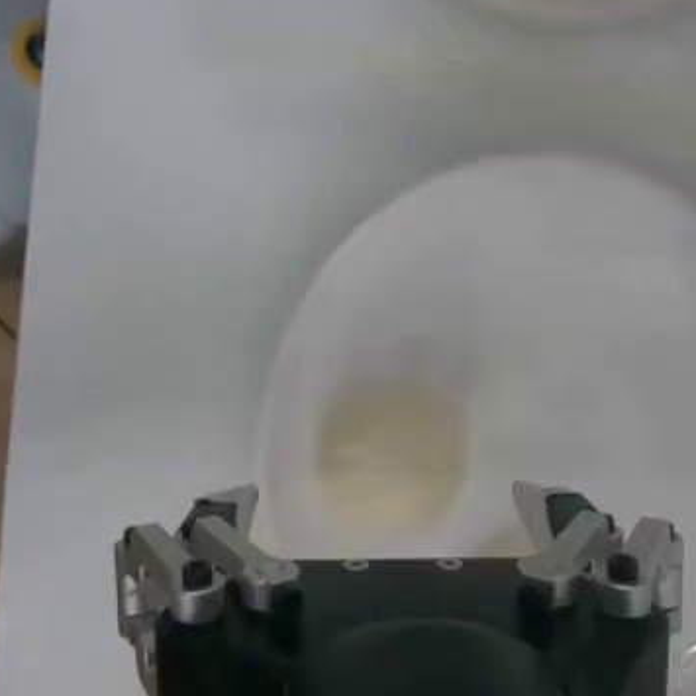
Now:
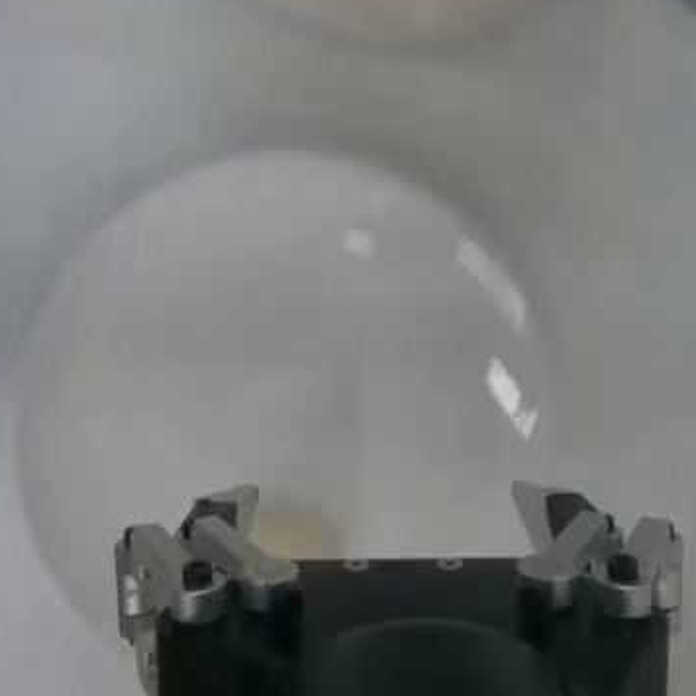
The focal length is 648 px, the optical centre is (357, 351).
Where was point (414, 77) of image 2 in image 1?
[625, 63]
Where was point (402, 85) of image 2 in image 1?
[613, 73]
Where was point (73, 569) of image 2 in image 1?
hidden
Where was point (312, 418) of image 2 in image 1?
[545, 439]
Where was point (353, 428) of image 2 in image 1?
[588, 446]
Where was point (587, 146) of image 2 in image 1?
out of view
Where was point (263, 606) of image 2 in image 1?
on the gripper
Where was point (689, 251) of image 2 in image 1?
out of view
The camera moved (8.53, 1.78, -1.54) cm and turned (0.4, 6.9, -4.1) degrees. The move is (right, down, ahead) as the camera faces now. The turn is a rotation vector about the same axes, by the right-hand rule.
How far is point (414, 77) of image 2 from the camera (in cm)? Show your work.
Same point in image 1: (625, 63)
Lens distortion: small
Corrected for the turn = (625, 63) rotated by (-0.4, -6.9, 4.1) degrees = (555, 97)
Parallax in x = 555 - 414 = 141 px
Pixels from centre = 555 - 357 = 198 px
Depth = (focal length × move right - pixels from centre × move ahead) / parallax = (648 × 8.53 - 198 × (-1.54)) / 141 = (5527.44 - (-304.92)) / 141 = 5832.36 / 141 = 41.4 cm
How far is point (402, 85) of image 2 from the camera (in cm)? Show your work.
Same point in image 1: (613, 73)
Lens distortion: small
Corrected for the turn = (613, 73) rotated by (-0.4, -6.9, 4.1) degrees = (544, 105)
Parallax in x = 544 - 402 = 142 px
Pixels from centre = 544 - 357 = 187 px
Depth = (focal length × move right - pixels from centre × move ahead) / parallax = (648 × 8.53 - 187 × (-1.54)) / 142 = (5527.44 - (-287.98)) / 142 = 5815.42 / 142 = 41.0 cm
